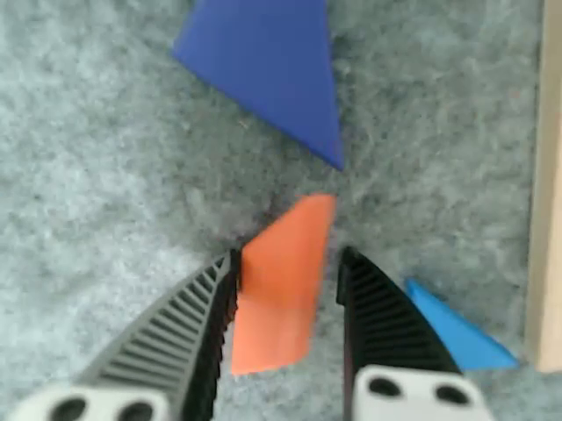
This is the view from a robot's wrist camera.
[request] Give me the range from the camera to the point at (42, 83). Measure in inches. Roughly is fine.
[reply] 4 in
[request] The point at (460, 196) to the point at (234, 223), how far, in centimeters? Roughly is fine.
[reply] 6 cm
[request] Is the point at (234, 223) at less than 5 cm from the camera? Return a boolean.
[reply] False
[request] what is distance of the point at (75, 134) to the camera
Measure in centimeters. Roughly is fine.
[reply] 10 cm
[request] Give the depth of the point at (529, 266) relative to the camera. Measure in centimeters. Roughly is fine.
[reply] 12 cm
